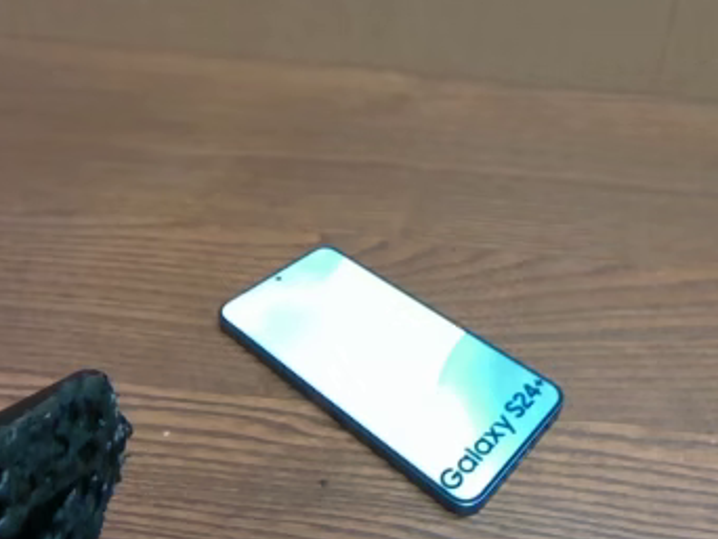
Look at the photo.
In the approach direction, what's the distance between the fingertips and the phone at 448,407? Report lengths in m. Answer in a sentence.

The approach-axis offset between the TCP and the phone at 448,407 is 0.145m.

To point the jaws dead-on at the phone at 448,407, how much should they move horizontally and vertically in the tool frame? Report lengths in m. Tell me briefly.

Go 0.004m to the left and 0.147m down.

